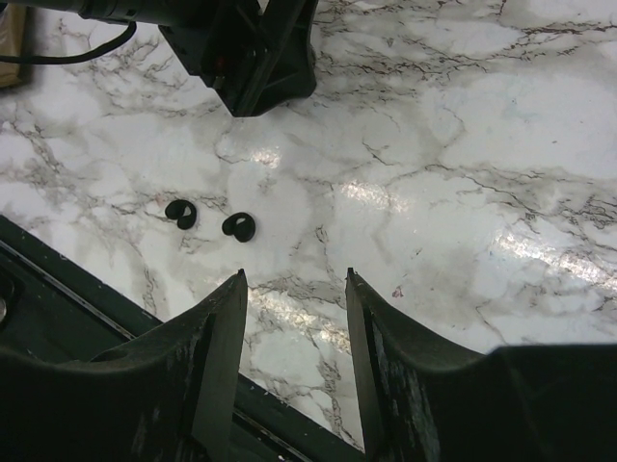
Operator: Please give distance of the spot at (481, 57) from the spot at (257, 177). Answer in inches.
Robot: 7.2 inches
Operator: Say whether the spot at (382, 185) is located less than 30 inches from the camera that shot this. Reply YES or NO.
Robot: YES
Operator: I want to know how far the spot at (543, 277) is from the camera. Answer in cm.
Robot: 22.9 centimeters
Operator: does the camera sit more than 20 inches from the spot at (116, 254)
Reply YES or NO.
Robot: NO
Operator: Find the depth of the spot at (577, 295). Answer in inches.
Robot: 8.7 inches
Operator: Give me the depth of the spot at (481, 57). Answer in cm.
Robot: 25.6 centimeters
